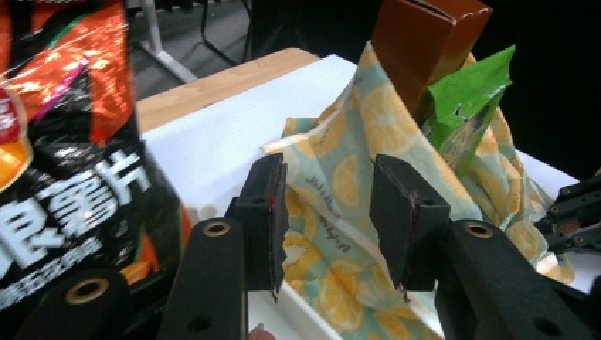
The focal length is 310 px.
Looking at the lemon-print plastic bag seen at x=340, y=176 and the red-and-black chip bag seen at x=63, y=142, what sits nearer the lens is the red-and-black chip bag.
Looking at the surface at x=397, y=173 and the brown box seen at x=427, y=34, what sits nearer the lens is the surface at x=397, y=173.
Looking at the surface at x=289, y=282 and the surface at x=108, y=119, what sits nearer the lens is the surface at x=108, y=119.
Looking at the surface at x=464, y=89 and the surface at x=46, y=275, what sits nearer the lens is the surface at x=46, y=275.
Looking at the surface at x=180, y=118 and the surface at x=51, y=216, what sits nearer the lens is the surface at x=51, y=216.
